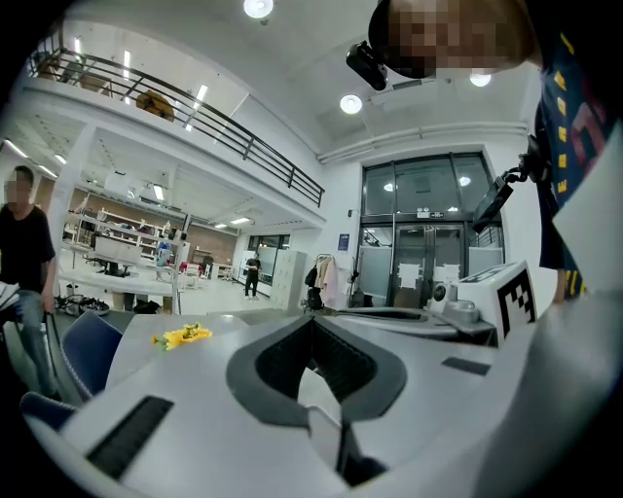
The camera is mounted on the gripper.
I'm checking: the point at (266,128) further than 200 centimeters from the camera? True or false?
True.
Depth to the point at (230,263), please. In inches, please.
Approx. 288 inches.
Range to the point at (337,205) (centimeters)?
Approx. 433 centimeters.
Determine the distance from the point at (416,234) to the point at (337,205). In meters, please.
Approx. 2.33 meters.
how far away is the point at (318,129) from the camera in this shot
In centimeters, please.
Approx. 392 centimeters.
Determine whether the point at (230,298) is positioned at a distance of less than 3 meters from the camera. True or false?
False.
